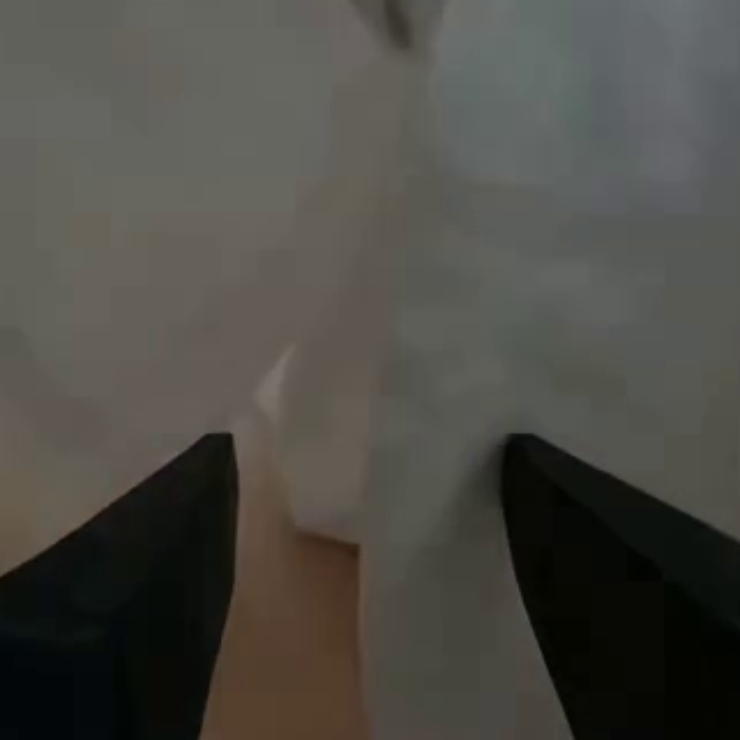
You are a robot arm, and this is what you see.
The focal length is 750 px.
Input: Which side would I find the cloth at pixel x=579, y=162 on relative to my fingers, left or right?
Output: right
